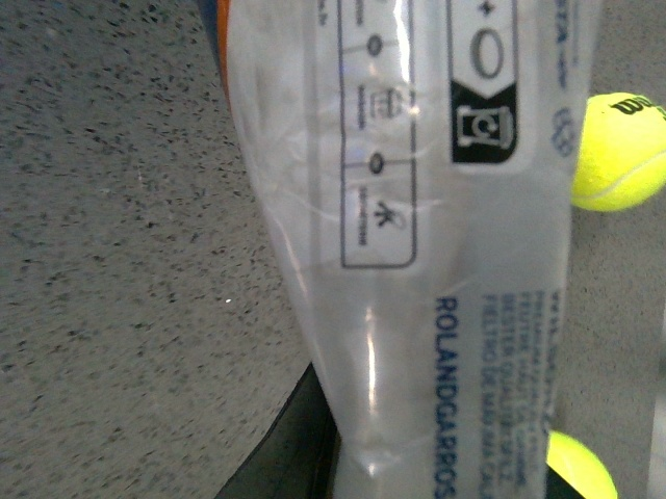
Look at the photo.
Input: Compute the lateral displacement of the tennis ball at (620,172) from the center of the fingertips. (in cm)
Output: right 15.0 cm
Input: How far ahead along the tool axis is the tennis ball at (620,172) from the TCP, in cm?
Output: 14.3 cm
